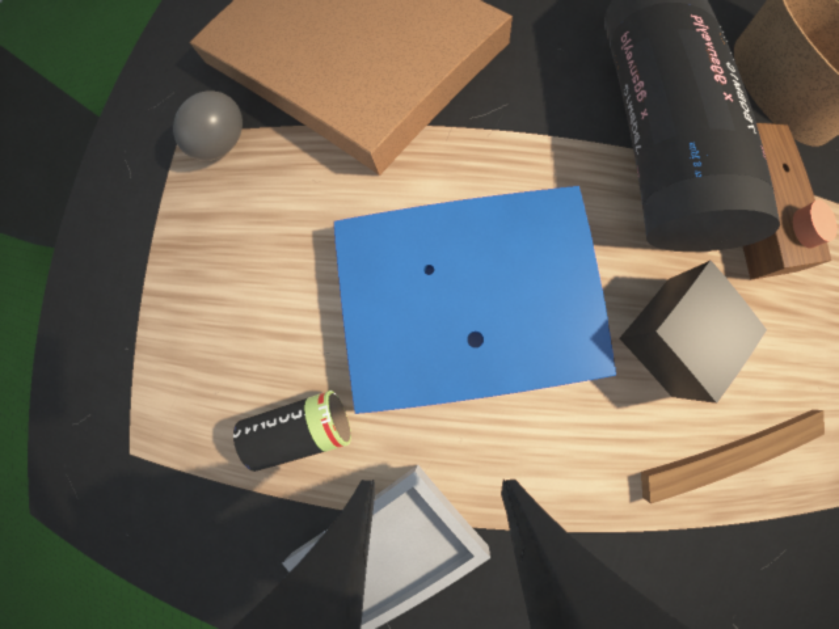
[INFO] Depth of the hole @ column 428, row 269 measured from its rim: 7 millimetres
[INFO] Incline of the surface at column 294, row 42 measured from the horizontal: 0°
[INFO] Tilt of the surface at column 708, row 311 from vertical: 90°
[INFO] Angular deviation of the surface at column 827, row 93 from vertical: 0°
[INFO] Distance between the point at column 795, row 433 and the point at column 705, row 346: 106 millimetres
